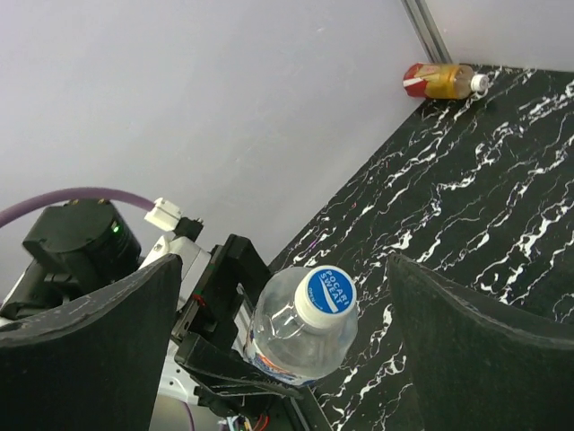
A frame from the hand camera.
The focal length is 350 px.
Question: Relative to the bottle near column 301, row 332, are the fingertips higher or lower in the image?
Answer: Higher.

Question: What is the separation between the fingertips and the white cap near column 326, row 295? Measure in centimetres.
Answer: 4.5 cm.

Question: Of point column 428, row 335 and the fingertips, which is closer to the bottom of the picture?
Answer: Point column 428, row 335.

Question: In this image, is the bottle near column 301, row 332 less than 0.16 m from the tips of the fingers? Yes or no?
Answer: Yes.

